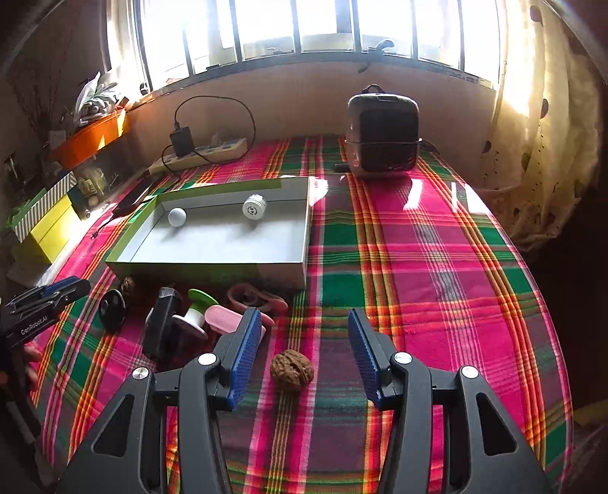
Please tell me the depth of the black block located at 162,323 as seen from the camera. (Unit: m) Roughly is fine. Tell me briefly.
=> The depth is 0.16 meters.
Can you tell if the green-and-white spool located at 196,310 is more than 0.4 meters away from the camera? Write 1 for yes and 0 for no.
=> 0
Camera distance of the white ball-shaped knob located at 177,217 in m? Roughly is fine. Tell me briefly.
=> Maybe 0.28 meters.
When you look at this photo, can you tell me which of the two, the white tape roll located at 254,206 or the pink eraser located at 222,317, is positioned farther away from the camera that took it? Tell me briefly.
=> That's the white tape roll.
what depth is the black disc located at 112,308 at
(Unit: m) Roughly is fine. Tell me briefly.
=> I'd estimate 0.18 meters.
